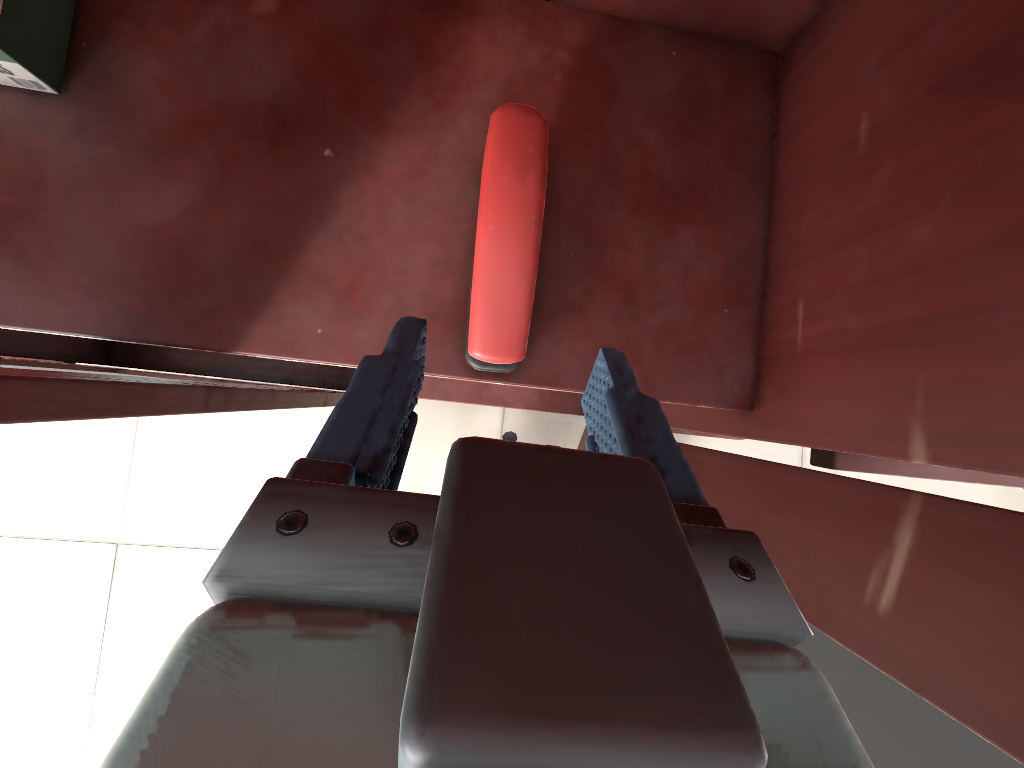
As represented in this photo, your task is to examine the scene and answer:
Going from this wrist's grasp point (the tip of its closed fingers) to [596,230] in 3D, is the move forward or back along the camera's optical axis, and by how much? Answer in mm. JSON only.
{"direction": "forward", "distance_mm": 116}

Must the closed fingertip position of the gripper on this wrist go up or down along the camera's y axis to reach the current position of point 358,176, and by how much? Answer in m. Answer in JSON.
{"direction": "up", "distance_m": 0.127}

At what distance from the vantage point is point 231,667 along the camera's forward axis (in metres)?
0.05

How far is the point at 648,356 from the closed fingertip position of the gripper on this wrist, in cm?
15.1

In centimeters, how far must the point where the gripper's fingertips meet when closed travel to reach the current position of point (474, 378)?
10.5

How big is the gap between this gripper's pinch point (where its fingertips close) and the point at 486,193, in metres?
0.11

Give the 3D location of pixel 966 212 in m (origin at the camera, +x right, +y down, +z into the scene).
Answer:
(0.197, -0.074, 0.170)

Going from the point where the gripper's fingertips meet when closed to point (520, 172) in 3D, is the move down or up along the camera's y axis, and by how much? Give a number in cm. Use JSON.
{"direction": "up", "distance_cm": 10.3}

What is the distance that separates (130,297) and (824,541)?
1.378ft

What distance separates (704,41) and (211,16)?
1.098ft

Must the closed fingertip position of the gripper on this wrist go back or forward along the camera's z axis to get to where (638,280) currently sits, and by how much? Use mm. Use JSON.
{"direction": "forward", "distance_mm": 118}

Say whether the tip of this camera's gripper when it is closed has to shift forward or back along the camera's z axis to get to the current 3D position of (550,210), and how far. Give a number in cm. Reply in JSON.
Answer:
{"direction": "forward", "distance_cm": 11.2}

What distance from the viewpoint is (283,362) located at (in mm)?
605

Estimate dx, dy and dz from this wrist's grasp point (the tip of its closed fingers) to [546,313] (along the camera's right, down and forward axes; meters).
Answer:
(0.024, -0.039, 0.109)

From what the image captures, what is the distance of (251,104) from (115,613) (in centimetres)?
82.0

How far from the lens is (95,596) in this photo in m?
0.63

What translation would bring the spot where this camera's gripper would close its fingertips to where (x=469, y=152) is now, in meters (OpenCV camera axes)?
(-0.028, -0.148, 0.108)

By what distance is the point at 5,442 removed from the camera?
627 millimetres

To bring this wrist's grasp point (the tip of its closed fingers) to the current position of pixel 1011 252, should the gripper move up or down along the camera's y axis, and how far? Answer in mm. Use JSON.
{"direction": "up", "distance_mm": 43}

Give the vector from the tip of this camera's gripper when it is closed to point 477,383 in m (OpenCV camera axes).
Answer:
(-0.055, 0.008, 0.479)
